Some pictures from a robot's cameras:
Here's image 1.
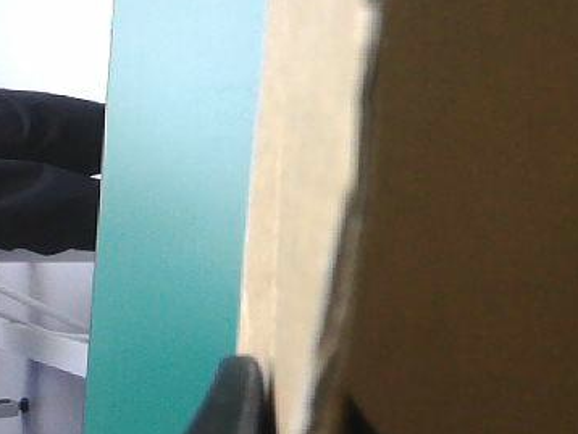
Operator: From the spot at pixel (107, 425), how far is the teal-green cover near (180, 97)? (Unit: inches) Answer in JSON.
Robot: {"result_in": 9.0}
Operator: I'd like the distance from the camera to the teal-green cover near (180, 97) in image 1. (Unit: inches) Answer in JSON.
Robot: {"result_in": 19.5}
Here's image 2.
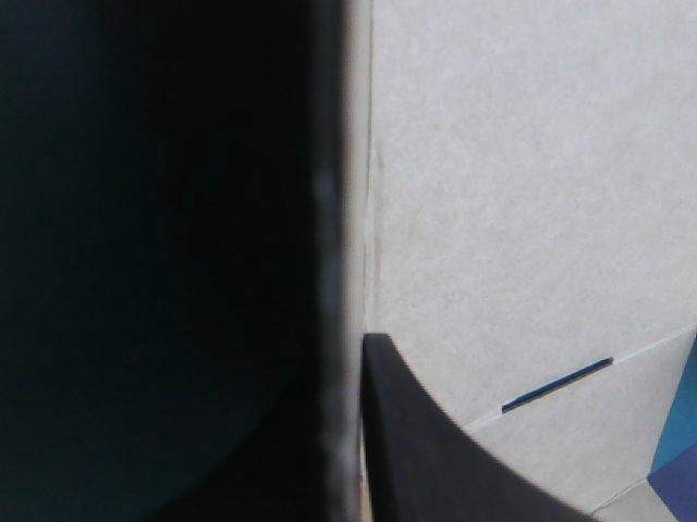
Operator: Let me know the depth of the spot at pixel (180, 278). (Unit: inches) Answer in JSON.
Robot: {"result_in": 4.8}
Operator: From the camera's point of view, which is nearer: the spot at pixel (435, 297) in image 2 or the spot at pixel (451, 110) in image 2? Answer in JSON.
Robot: {"result": "spot at pixel (451, 110) in image 2"}
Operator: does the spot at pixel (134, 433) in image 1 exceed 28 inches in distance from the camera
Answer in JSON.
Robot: {"result": false}
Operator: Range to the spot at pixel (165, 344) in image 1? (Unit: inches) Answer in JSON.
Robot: {"result_in": 19.5}
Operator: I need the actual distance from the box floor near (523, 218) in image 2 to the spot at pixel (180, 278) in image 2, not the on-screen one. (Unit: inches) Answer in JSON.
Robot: {"result_in": 4.1}
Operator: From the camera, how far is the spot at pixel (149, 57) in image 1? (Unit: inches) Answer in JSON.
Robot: {"result_in": 20.7}
